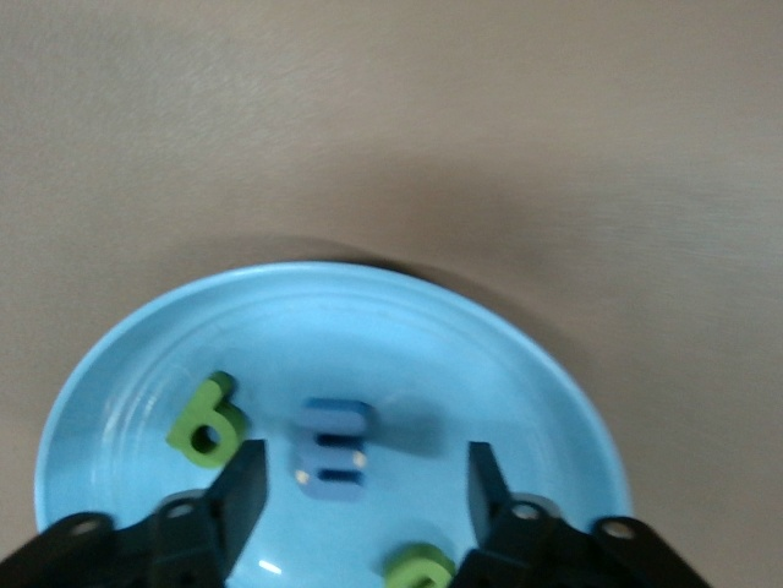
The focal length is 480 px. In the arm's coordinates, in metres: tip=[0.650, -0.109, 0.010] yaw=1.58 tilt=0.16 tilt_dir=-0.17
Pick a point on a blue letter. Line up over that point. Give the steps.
Blue letter: at (333, 448)
Spot straight below the gripper: (367, 465)
Gap right in the picture ≈ -0.012 m
Gap up in the picture ≈ 0.009 m
Picture right, in the arm's axes = (cos(yaw), sin(yaw)) = (cos(1.58), sin(1.58)) = (-0.009, 1.000)
Picture up, in the arm's axes = (-sin(yaw), cos(yaw)) = (-1.000, -0.009)
Move = gap right × picture right + gap up × picture up = -0.012 × (-0.009, 1.000) + 0.009 × (-1.000, -0.009) = (-0.009, -0.012) m
Target = tip + move = (0.650, -0.109) + (-0.009, -0.012) = (0.641, -0.121) m
Distance to move = √((-0.009)² + (-0.012)²) = 0.015 m
Lined up before moving (within 0.02 m)? 0.015 < 0.02, so yes
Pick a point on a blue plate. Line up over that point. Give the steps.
Blue plate: at (404, 331)
Spot straight below the gripper: (367, 465)
Gap right in the picture ≈ 0.013 m
Gap up in the picture ≈ 0.052 m
Picture right, in the arm's axes = (cos(yaw), sin(yaw)) = (cos(1.58), sin(1.58)) = (-0.009, 1.000)
Picture up, in the arm's axes = (-sin(yaw), cos(yaw)) = (-1.000, -0.009)
Move = gap right × picture right + gap up × picture up = 0.013 × (-0.009, 1.000) + 0.052 × (-1.000, -0.009) = (-0.052, 0.013) m
Target = tip + move = (0.650, -0.109) + (-0.052, 0.013) = (0.598, -0.096) m
Distance to move = √((-0.052)² + 0.013²) = 0.054 m
Lined up before moving (within 0.02 m)? 0.054 ≥ 0.02, so no
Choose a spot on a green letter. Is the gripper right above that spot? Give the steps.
Green letter: at (206, 423)
Spot straight below the gripper: (367, 465)
Gap right in the picture ≈ -0.057 m
Gap up in the picture ≈ 0.019 m
Picture right, in the arm's axes = (cos(yaw), sin(yaw)) = (cos(1.58), sin(1.58)) = (-0.009, 1.000)
Picture up, in the arm's axes = (-sin(yaw), cos(yaw)) = (-1.000, -0.009)
Move = gap right × picture right + gap up × picture up = -0.057 × (-0.009, 1.000) + 0.019 × (-1.000, -0.009) = (-0.018, -0.057) m
Target = tip + move = (0.650, -0.109) + (-0.018, -0.057) = (0.632, -0.166) m
Distance to move = √((-0.018)² + (-0.057)²) = 0.060 m
Lined up (within 0.02 m)? 0.060 ≥ 0.02, so no
